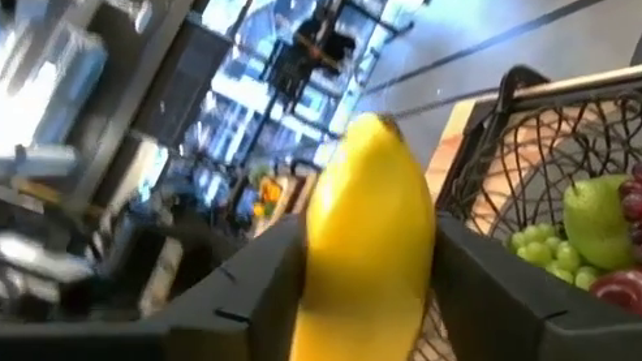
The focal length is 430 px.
Q1. After a horizontal flip of the picture, would the red fruit near (x=636, y=288) sit further to the left or right than the banana near (x=367, y=215)?
A1. Left

Q2. Measuring distance in pixels from the image's bottom edge, which of the red fruit near (x=636, y=288) or the banana near (x=367, y=215) is closer?
A2. The red fruit

Q3. From the camera's view, is it untrue that the red fruit near (x=636, y=288) is not to the left of the banana near (x=367, y=215)?
A3. No

Q4. If a scanner read this picture from top to bottom, which of the green apple near (x=598, y=215) or the red fruit near (x=636, y=288) would get scanned last?
A4. The red fruit

Q5. Would the banana near (x=367, y=215) need a longer hook than the red fruit near (x=636, y=288) to pull it in to the camera?
A5. No

Q6. Imagine arms parked at each side of the frame. Which arm, left or right, would need to stretch less to reach the green apple near (x=598, y=215)?
A6. Right

